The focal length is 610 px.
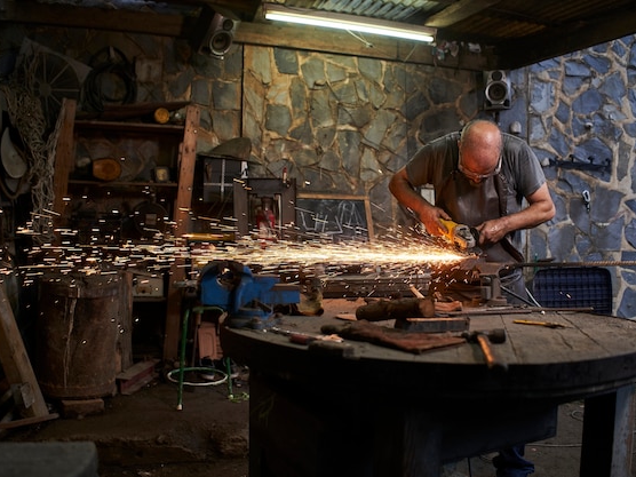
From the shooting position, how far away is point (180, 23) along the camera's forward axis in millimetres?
6210

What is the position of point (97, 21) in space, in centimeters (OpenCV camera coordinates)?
(-216, -213, 597)

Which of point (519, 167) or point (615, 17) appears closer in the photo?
point (519, 167)

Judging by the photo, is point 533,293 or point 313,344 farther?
point 533,293

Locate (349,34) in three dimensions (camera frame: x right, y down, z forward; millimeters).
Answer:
(348, -2256, 6763)

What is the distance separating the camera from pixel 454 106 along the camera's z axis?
717cm

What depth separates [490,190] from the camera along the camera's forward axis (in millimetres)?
3617

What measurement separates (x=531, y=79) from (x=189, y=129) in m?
4.18

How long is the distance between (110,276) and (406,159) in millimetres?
3580

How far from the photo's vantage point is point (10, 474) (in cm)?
113

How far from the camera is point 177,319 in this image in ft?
19.1

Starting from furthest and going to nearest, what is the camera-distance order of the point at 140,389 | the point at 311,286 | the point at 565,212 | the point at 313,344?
the point at 565,212 → the point at 140,389 → the point at 311,286 → the point at 313,344

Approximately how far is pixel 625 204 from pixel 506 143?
471 centimetres

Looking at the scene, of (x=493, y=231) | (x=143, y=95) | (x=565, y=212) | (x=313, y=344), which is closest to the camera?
(x=313, y=344)

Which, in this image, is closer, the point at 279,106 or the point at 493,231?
the point at 493,231

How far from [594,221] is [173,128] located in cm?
513

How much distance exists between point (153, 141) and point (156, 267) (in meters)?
1.33

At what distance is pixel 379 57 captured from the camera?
6885 mm

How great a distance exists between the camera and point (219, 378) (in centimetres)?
562

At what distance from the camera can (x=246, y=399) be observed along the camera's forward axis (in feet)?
16.3

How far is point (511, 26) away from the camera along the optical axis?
6.70 m

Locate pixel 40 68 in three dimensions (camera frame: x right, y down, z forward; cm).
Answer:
(-265, -163, 581)

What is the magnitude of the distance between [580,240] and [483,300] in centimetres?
515
